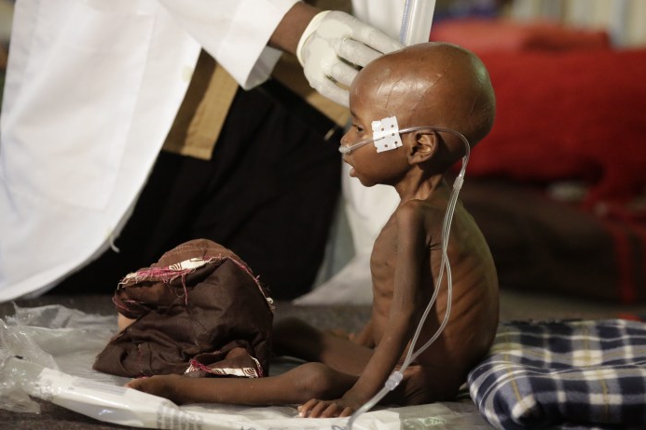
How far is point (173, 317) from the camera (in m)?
2.076
